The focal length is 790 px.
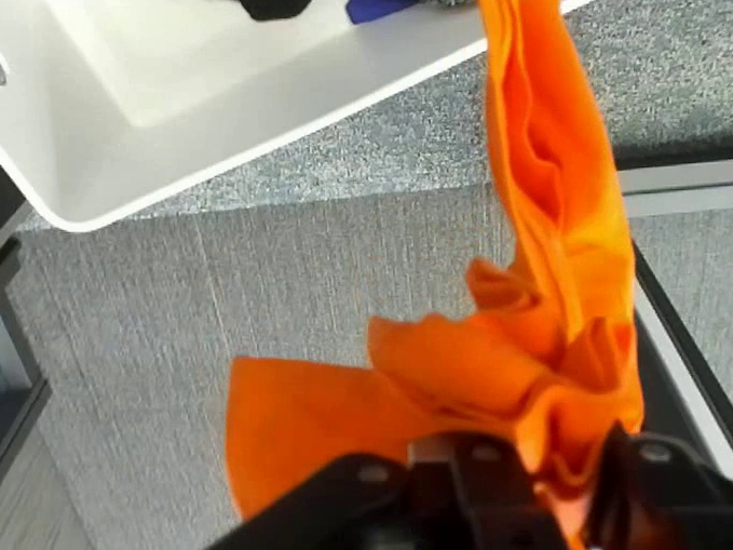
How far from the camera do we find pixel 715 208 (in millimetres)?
1422

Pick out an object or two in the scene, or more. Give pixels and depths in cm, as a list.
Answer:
- shirt (557, 211): 15.7 cm

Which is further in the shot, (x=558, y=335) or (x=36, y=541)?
(x=36, y=541)

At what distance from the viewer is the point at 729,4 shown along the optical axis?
1.26 meters

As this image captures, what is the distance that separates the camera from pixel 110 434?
1.69 m

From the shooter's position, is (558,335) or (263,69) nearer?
(558,335)

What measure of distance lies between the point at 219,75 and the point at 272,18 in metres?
0.06

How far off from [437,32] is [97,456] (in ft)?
4.86

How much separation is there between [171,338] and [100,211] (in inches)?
42.53

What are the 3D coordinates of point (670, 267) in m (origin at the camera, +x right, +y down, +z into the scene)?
(0.576, -0.014, 1.489)

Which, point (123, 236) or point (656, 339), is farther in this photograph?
point (123, 236)

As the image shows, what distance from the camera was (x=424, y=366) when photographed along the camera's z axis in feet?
0.48

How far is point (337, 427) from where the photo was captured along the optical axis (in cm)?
15.8

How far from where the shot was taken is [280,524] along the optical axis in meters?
0.11

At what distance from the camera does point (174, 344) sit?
157.8cm

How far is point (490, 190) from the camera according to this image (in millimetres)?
1419

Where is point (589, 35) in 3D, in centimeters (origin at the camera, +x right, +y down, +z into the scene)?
(36.0, -38.5, 128.6)

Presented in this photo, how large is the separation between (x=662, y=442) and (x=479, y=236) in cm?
134.7
